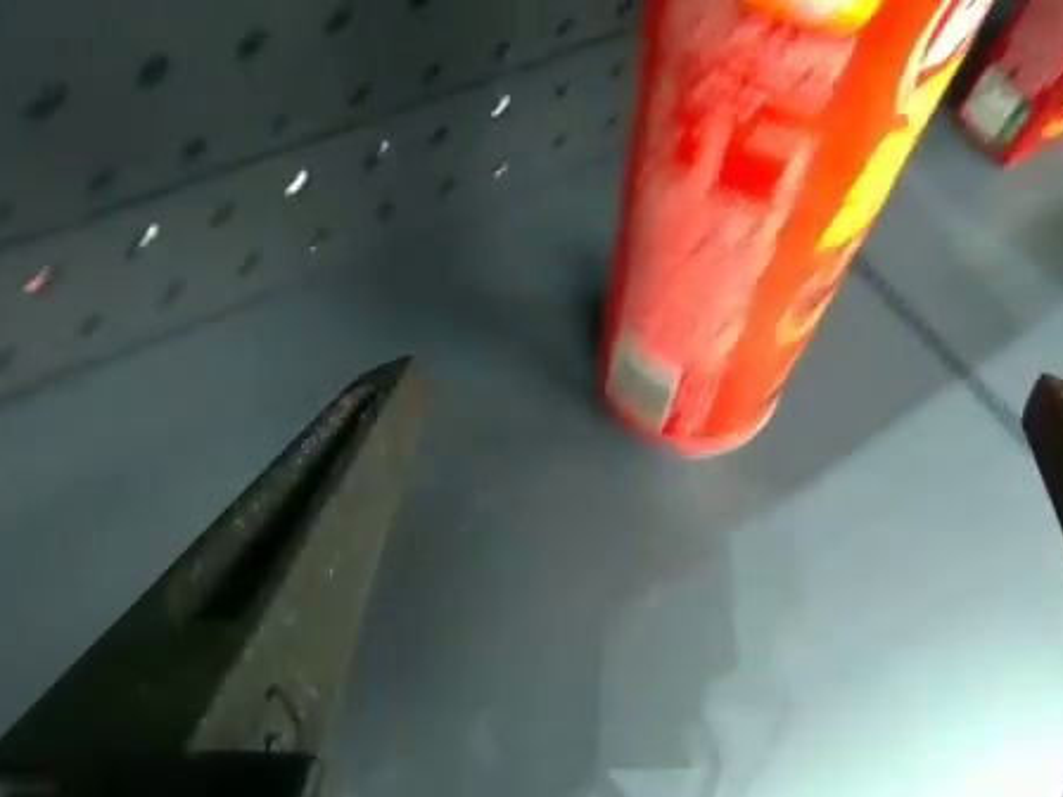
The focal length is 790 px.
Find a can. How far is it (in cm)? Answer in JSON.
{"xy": [791, 84], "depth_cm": 14.9}
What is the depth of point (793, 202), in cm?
17.4
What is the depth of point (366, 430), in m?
0.10
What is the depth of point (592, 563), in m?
0.24
